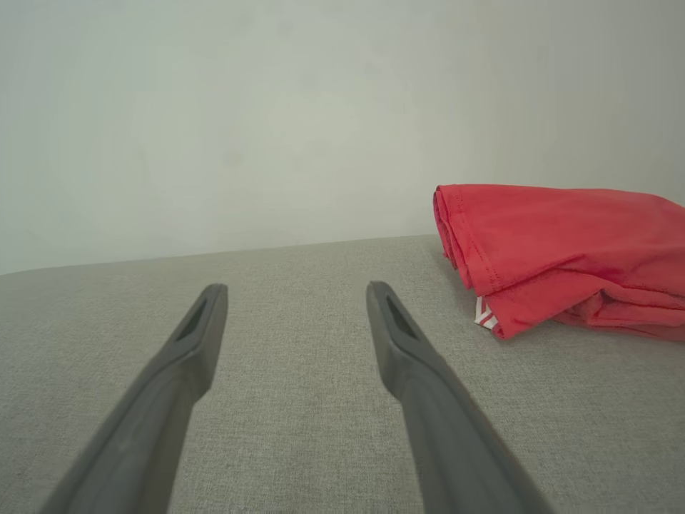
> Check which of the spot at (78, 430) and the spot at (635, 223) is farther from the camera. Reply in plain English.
Between the spot at (78, 430) and the spot at (635, 223), the object deeper in the scene is the spot at (635, 223).
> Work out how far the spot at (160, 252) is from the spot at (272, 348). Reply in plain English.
The distance from the spot at (160, 252) to the spot at (272, 348) is 0.512 meters.
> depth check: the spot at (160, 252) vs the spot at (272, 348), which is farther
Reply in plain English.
Of the spot at (160, 252) and the spot at (272, 348), the more distant from the viewpoint is the spot at (160, 252).
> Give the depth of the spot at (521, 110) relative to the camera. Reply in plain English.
The range from the camera to the spot at (521, 110) is 0.557 meters.
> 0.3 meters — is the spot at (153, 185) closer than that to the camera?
No.
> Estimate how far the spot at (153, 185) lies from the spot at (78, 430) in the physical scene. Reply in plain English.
The direct distance between the spot at (78, 430) and the spot at (153, 185) works out to 0.512 meters.
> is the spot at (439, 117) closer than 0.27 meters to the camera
No.
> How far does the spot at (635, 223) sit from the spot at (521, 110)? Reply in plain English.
A straight line from the spot at (521, 110) to the spot at (635, 223) would be 0.331 meters long.
